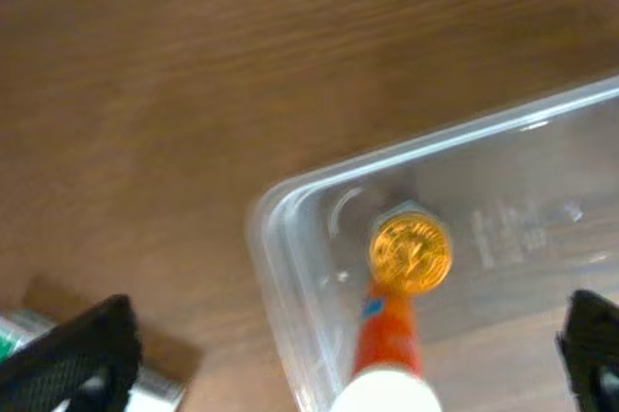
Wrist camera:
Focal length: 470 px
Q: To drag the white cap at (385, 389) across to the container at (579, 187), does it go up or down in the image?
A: Up.
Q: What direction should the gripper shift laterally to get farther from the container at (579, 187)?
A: Left.
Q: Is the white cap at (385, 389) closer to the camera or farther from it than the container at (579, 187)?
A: Closer.
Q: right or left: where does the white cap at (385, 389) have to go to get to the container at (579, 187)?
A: Right.
